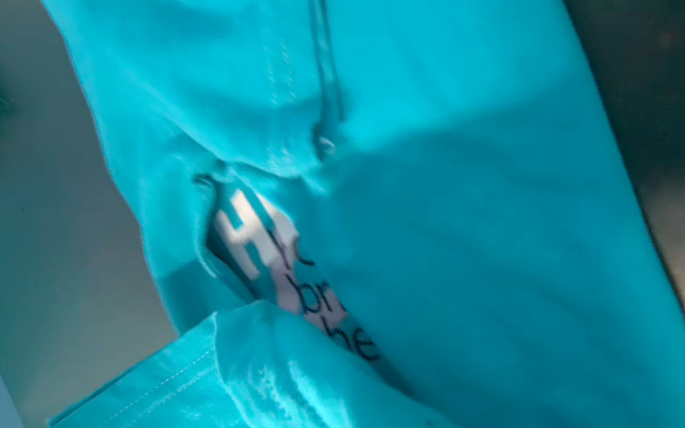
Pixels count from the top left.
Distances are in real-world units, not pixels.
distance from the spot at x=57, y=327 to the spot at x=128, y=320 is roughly 0.141 m
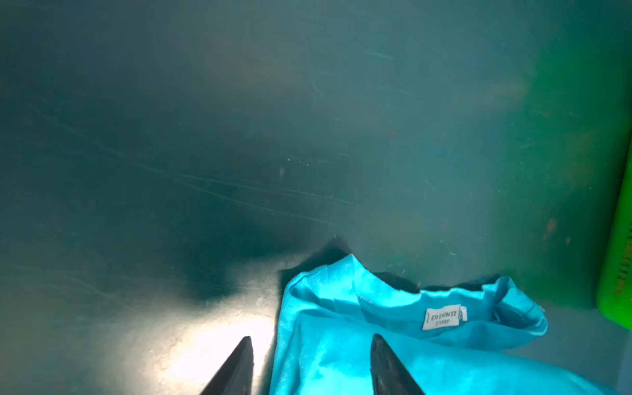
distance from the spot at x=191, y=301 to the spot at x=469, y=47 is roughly 0.223 m
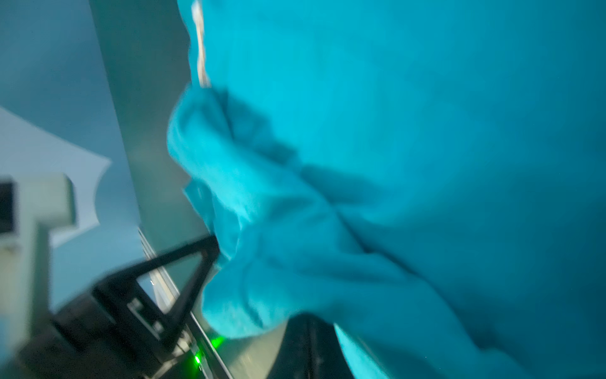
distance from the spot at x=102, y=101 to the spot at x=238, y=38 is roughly 0.377 m
